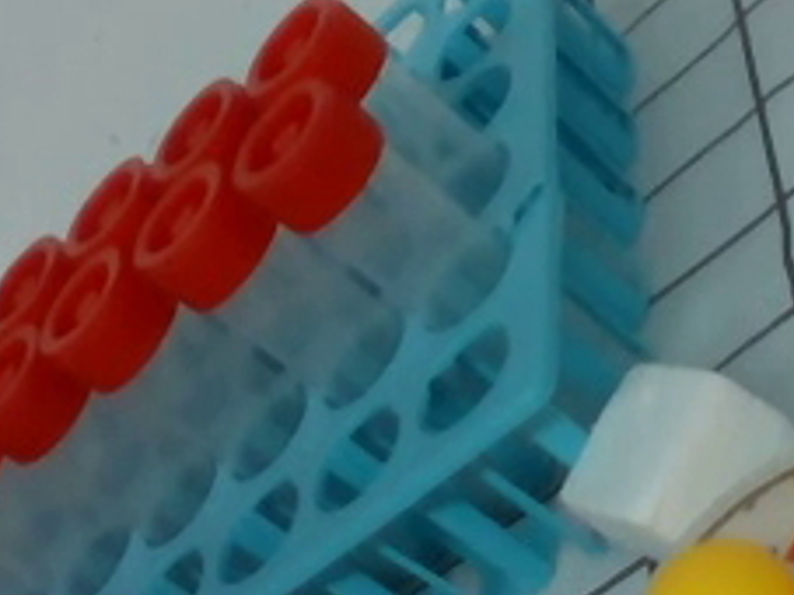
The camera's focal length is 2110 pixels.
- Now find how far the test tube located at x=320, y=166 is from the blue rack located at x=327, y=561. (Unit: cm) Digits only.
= 7.5
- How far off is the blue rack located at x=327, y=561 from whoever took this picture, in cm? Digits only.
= 40.4
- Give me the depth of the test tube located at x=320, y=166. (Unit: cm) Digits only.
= 39.3
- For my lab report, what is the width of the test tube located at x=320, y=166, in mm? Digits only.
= 22
